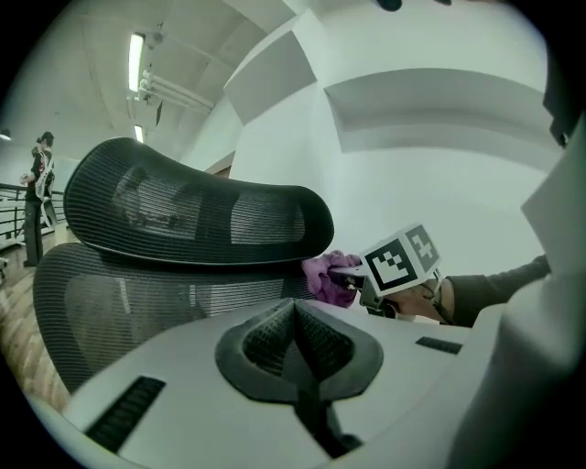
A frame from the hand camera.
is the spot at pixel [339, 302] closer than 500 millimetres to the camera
Yes.
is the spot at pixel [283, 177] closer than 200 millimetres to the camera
No.
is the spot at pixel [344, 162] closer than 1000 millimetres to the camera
Yes.
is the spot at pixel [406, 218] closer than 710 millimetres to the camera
Yes.
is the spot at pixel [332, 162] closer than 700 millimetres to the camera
Yes.
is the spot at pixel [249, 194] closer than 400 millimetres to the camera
Yes.
